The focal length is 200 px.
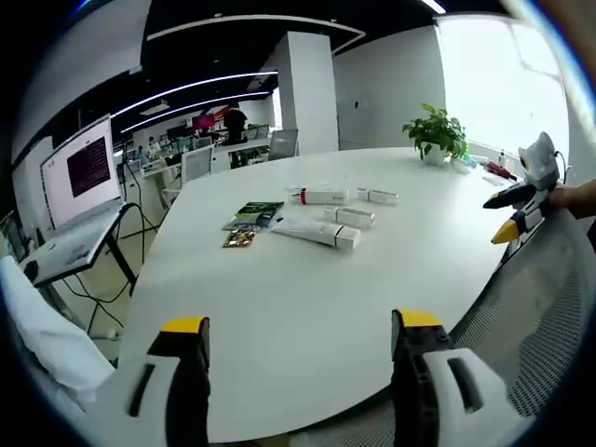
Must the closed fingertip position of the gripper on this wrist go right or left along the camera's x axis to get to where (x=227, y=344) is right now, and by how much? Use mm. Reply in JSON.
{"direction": "left", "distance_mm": 91}

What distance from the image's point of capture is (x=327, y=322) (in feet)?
0.74

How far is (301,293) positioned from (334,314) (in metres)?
0.06

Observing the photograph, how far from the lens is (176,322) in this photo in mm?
77

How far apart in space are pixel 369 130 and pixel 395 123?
1.994 feet

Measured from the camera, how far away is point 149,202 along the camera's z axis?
6.559 feet

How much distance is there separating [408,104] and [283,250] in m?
2.99

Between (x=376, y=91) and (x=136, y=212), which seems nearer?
(x=136, y=212)

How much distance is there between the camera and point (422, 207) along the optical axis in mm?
467

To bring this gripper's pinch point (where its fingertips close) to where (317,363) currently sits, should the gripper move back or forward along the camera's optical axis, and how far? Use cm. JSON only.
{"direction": "forward", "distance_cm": 5.2}

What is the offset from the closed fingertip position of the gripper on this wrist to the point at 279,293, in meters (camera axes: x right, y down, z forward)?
(-0.030, 0.052, 0.149)

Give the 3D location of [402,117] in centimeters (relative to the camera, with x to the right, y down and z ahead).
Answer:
(151.4, -158.7, 235.3)

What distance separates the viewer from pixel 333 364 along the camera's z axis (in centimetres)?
17.2

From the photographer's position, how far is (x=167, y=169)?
6.836 ft

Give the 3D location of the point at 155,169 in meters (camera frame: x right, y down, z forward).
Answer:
(-1.897, -0.697, 1.965)

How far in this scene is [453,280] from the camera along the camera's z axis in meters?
0.24

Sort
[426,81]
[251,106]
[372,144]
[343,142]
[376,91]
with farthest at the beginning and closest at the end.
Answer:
[251,106], [343,142], [372,144], [376,91], [426,81]

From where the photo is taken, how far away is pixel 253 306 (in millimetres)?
255

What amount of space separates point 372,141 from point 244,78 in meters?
4.41

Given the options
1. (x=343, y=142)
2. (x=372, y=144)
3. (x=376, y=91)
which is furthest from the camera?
(x=343, y=142)

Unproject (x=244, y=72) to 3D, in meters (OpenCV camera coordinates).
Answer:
(-1.513, -3.988, 3.873)

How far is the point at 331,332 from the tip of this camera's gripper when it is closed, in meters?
0.12

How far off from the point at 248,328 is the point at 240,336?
0.052 feet

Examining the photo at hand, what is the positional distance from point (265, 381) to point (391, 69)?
3.53 meters

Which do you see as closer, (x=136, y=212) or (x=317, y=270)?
(x=317, y=270)

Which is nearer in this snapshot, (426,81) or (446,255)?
(446,255)

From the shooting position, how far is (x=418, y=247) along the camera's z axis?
0.33m
